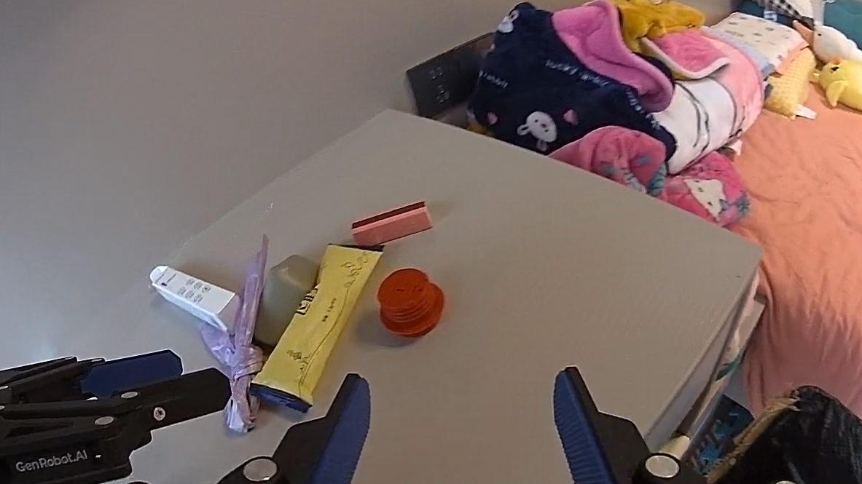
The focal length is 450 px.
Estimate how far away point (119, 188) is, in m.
0.387
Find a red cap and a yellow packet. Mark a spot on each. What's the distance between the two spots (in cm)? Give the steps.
Red cap: pixel (409, 297), depth ≈ 27.7 cm
Yellow packet: pixel (292, 370), depth ≈ 26.9 cm
Offset across the image ≈ 9.0 cm
Depth offset = 27.7 − 26.9 = 0.8 cm
Total distance = √(offset across the image² + depth offset²) = √(9.0² + 0.8²) = 9.0 cm
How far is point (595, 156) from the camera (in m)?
0.445
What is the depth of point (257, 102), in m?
0.461
